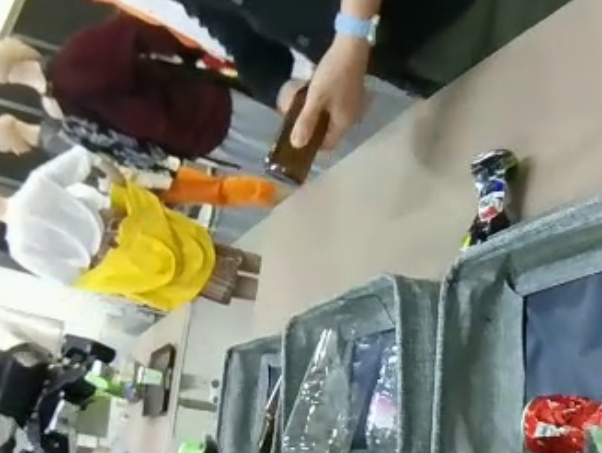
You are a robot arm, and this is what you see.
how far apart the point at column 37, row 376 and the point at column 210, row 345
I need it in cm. Looks like 207.2 centimeters.
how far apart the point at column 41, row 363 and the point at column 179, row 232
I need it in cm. Looks like 221.1 centimeters.
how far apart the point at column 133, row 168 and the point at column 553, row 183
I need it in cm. Looks like 202.5 centimeters.
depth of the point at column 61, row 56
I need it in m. Looks like 2.192 meters.
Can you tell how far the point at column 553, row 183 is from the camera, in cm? I'd estimate 65.1 centimeters.
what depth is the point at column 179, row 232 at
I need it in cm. That's 277.9 centimeters.
